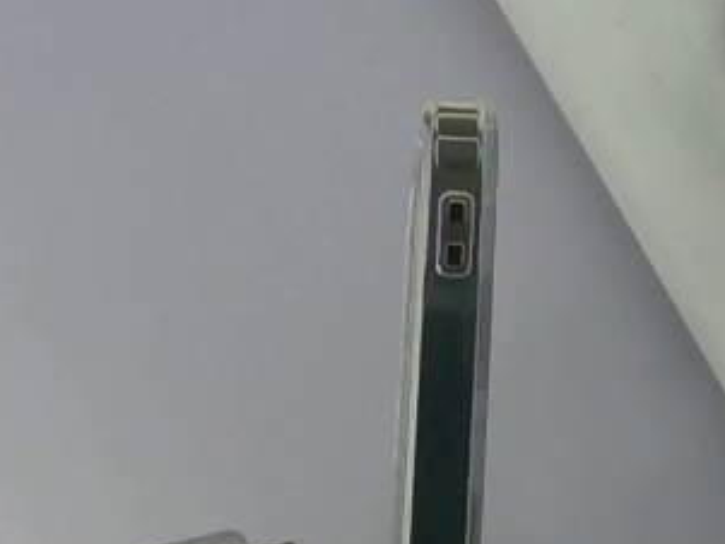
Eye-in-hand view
Query: From the camera, how far is the spot at [581, 420] in inches? Format: JSON
Result: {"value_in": 19.1}
Query: What's the distance from my viewpoint to the spot at [355, 123] in inches? Format: JSON
Result: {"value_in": 20.9}
Query: How far is the spot at [63, 359] from the spot at [133, 138] in inches? Format: JSON
Result: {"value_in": 5.3}
Query: What is the Euclidean distance between the spot at [15, 54] and the spot at [581, 420] in inches? Format: JSON
Result: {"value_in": 15.3}
Query: How far back from the lens is the spot at [63, 359] in inches? Format: JSON
Result: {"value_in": 22.1}
Query: Checking: how far is the spot at [588, 432] from my camera right now in inches? Format: JSON
Result: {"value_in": 19.0}
Query: Measure how far the spot at [408, 63] and the spot at [588, 432] are from each other. Answer in inches. Format: JSON
Result: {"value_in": 8.8}
Query: Give me the range from the camera to the spot at [408, 63]. Answer in inches. Format: JSON
Result: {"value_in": 20.7}
